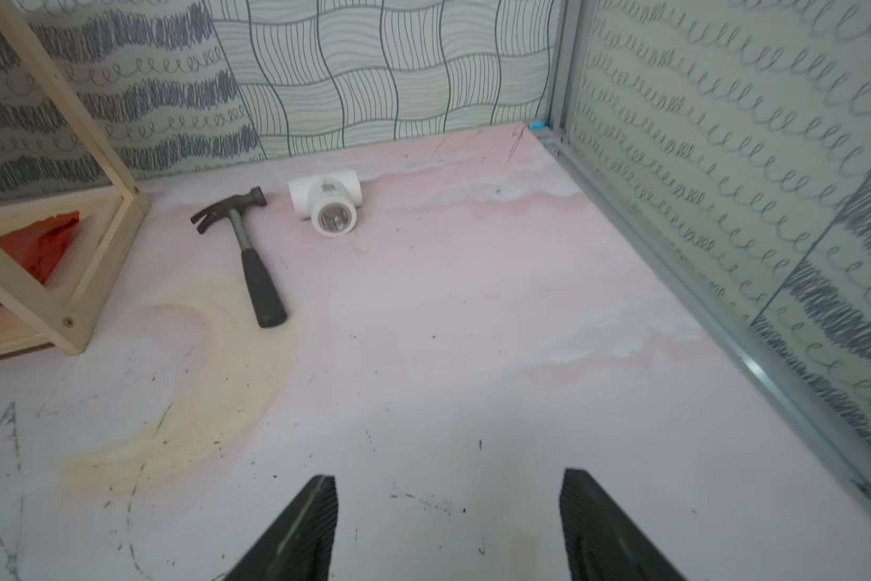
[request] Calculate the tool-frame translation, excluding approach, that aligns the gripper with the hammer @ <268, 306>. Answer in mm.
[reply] Move the gripper 128 mm to the left and 36 mm down.
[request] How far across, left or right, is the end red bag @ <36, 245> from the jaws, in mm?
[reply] Looks like 293 mm to the left.
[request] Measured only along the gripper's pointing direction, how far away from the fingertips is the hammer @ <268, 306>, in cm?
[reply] I'd say 15.7 cm.
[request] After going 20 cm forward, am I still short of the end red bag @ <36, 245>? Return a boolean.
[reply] False
